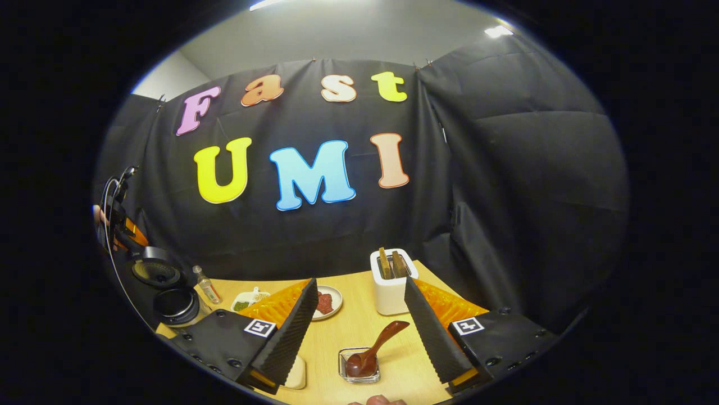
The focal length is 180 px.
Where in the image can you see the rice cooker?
(175, 305)

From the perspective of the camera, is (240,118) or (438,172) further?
(438,172)

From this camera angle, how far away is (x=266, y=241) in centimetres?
75.5

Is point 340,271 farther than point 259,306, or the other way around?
point 340,271

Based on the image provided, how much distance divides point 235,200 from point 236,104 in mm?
599

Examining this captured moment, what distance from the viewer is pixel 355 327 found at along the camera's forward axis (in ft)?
1.336

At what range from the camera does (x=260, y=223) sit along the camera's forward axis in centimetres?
74.4

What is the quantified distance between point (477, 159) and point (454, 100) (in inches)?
16.52

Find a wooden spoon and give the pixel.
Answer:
(377, 347)

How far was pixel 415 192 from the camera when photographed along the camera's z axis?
0.935m

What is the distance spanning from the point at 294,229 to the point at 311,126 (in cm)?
56.0

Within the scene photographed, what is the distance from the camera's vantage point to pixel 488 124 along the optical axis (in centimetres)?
61.5

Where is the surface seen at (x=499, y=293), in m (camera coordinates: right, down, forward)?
(0.670, 0.472, 0.576)

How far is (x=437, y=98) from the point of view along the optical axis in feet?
2.829

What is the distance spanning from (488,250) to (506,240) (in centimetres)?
11.5

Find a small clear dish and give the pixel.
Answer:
(369, 379)

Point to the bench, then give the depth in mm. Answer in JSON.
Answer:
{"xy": [359, 326], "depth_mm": 412}

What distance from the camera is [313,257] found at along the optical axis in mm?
814

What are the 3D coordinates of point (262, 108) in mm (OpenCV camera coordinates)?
(-498, -567, 690)

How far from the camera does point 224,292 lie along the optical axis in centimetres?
55.2

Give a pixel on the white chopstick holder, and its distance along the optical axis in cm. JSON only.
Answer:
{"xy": [391, 287], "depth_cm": 41.2}

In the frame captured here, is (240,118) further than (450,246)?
No
